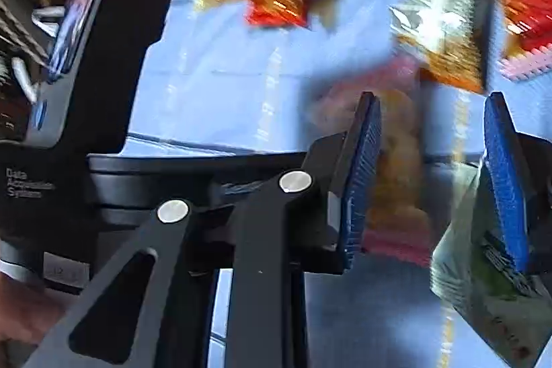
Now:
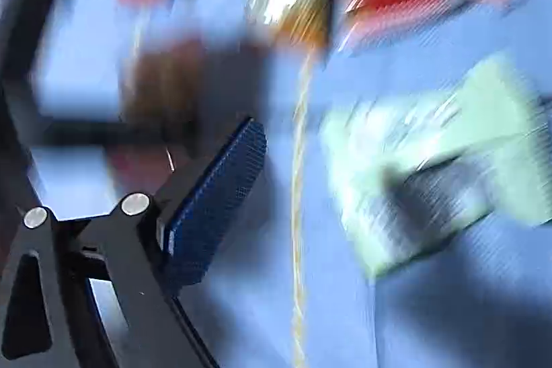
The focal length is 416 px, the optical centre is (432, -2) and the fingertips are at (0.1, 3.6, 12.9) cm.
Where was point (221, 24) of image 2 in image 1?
[362, 65]
